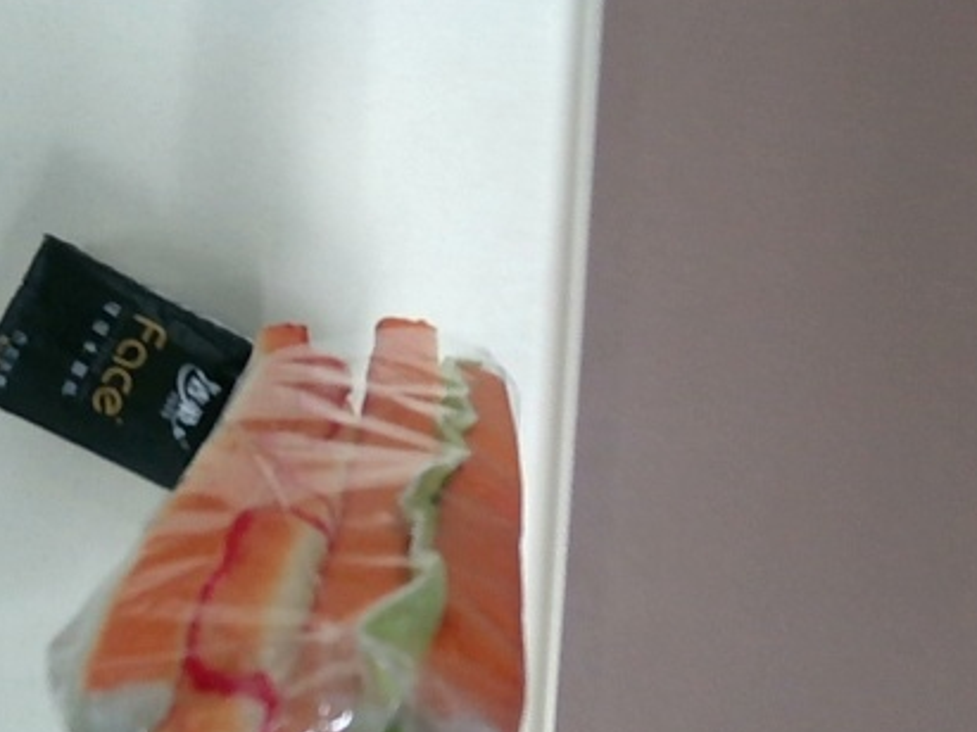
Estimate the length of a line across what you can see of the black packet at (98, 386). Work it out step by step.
True span ≈ 5.2 cm
Edge pixels: (69, 440), (151, 290)
Span in pixels = sqrt((151 - 69)^2 + (440 - 290)^2) = 171 px
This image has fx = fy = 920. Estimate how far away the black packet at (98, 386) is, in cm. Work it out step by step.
Distance from the camera = focal length * true span / span in pixels = 920 * 5.2 / 171 = 28.0 cm
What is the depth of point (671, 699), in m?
0.33
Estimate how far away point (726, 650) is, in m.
0.33
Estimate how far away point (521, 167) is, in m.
0.31
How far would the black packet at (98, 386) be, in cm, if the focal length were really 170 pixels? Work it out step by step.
Distance from the camera = focal length * true span / span in pixels = 170 * 5.2 / 171 = 5.2 cm
